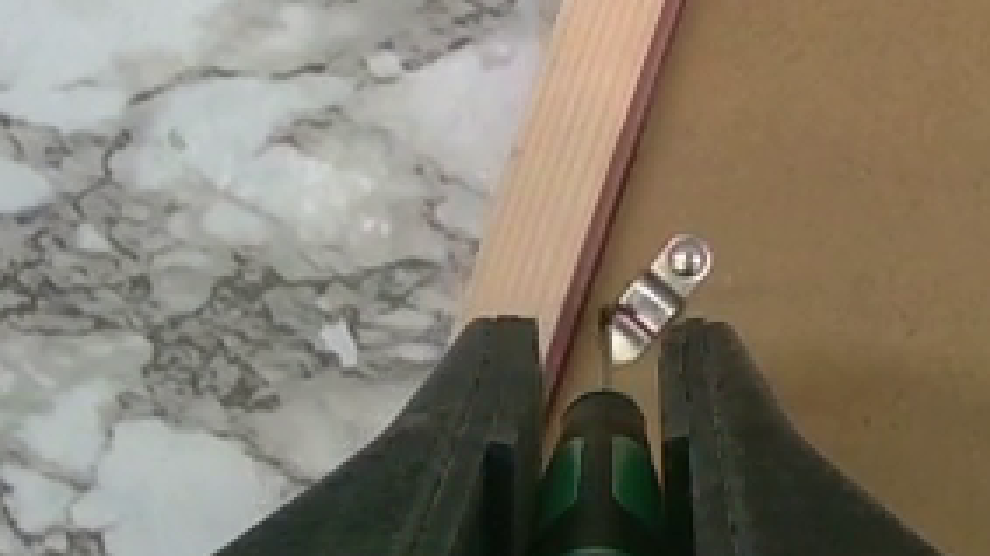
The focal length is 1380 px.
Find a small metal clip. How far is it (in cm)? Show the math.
Position in the image: (662, 278)
Edge pixels: (606, 353), (703, 242)
Span in the image = sqrt((703 - 606)^2 + (353 - 242)^2) = 147 px
True span: about 2.3 cm
Distance = focal length * true span / span in the image = 1380 * 2.3 / 147 = 21.6 cm
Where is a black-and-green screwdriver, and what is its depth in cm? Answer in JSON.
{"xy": [589, 536], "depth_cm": 11.1}
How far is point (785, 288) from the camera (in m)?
0.21
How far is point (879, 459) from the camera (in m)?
0.20
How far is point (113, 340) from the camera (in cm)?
23.5
